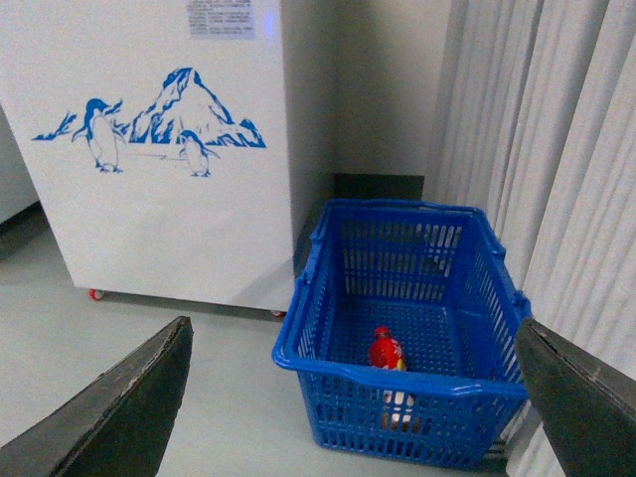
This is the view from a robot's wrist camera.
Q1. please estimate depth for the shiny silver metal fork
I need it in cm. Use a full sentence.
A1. I don't see the shiny silver metal fork anywhere in the frame.

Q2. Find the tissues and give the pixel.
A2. I can't find the tissues in this picture.

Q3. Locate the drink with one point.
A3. x=387, y=355

